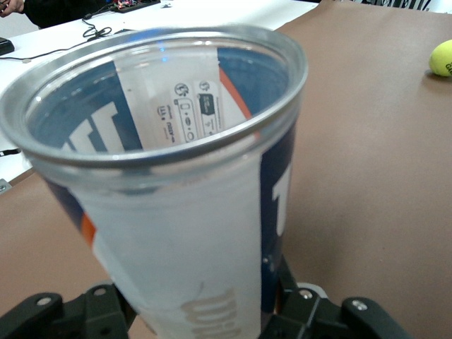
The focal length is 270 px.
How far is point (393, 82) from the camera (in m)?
0.542
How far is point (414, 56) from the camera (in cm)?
63.6
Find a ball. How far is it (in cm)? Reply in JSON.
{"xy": [440, 63], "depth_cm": 53.1}
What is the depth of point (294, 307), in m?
0.104
